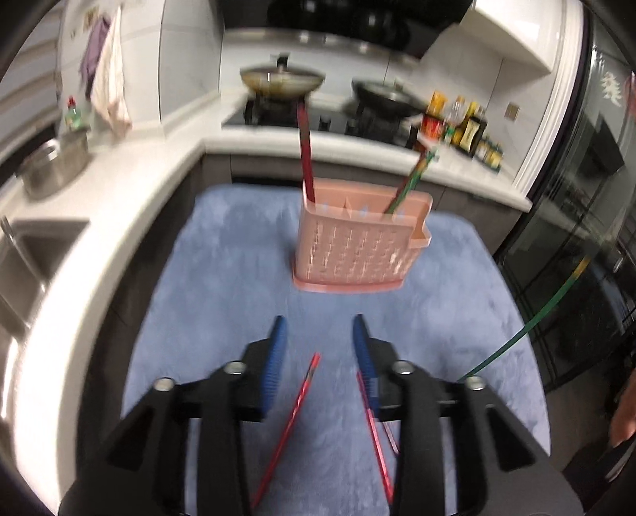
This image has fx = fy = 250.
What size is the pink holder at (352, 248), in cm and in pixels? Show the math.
Real span ≈ 16.2 cm
Edge pixels: (357, 292), (370, 184)
Apparent span = sqrt((370 - 357)^2 + (292 - 184)^2) = 109 px
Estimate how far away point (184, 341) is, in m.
0.273
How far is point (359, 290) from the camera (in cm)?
37.6
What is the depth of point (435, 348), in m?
0.326
